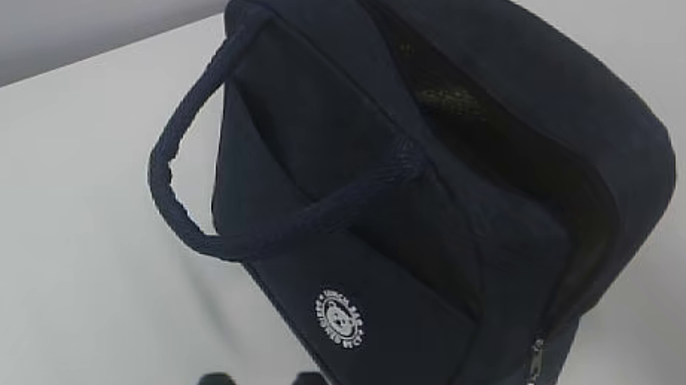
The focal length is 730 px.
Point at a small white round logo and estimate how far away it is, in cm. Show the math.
Location: (341, 317)
Opposite edges: (318, 294), (361, 344)
Size in the image = sqrt((361 - 318)**2 + (344 - 294)**2) = 66 px
Real size ~ 3.4 cm
Distance = focal length * real size / size in the image = 730 * 3.4 / 66 = 37.6 cm
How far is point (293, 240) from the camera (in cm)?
29.5
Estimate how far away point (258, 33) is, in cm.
34.1
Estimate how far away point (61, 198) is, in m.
0.537
